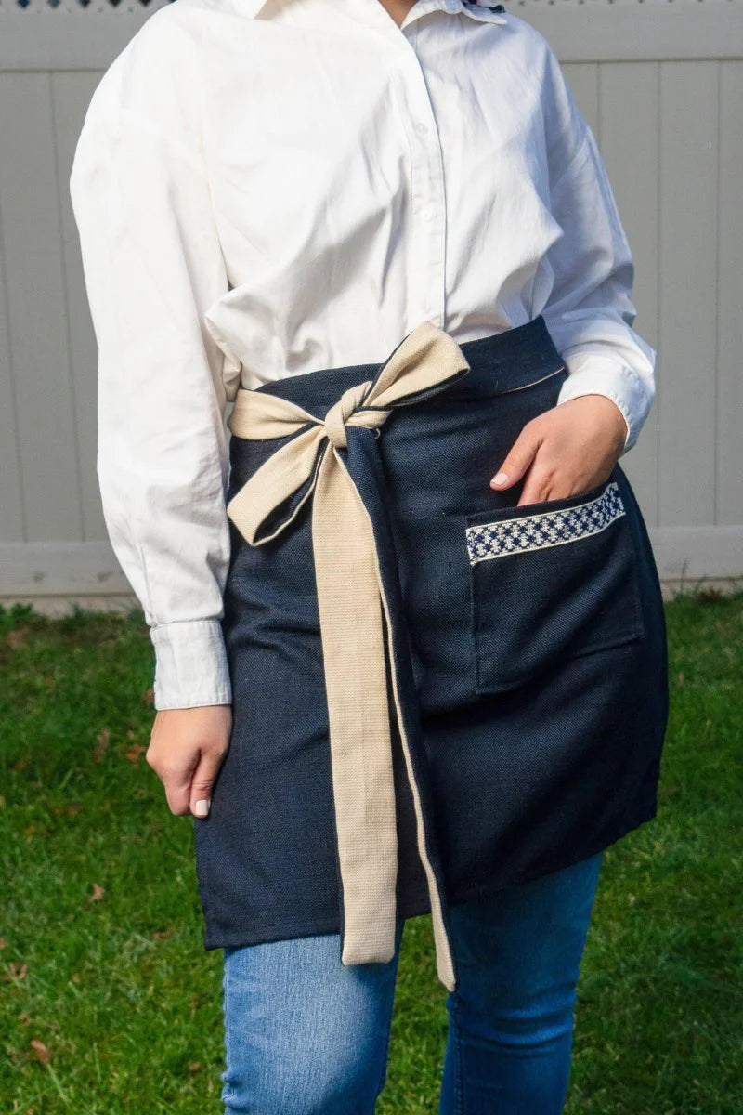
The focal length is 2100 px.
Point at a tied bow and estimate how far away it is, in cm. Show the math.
Position in the image: (349, 623)
Edges: (344, 394), (376, 957)
Apparent size = √((376 − 344)² + (957 − 394)²) = 564 px
Physical size ≈ 50.1 cm
Distance = focal length × physical size ÷ apparent size = 2100 × 50.1 ÷ 564 = 186.5 cm
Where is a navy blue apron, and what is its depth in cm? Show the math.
Position in the image: (465, 664)
Edges: (323, 932), (564, 361)
Apparent size = √((564 − 323)² + (932 − 361)²) = 620 px
Physical size ≈ 56.7 cm
Distance = focal length × physical size ÷ apparent size = 2100 × 56.7 ÷ 620 = 192.0 cm
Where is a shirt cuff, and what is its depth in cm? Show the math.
Position in the image: (610, 386)
Edges: (565, 357), (646, 414)
Apparent size = √((646 − 565)² + (414 − 357)²) = 99 px
Physical size ≈ 9.8 cm
Distance = focal length × physical size ÷ apparent size = 2100 × 9.8 ÷ 99 = 207.9 cm
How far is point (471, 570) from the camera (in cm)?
190.4
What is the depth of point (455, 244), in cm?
191.6
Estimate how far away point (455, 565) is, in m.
1.905
